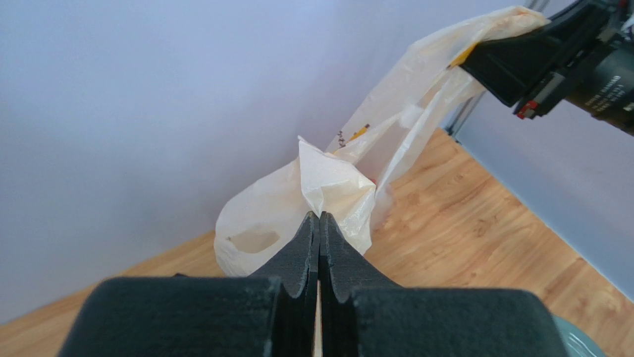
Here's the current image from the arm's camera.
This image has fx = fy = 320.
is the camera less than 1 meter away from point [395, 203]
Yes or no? Yes
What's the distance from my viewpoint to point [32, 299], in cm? Depth: 45.0 centimeters.
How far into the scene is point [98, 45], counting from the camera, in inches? About 10.8 inches from the camera.
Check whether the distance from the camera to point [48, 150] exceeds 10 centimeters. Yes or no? Yes
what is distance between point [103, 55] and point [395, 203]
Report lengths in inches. About 22.5 inches.
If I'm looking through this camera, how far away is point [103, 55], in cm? That's 28.1 centimeters.
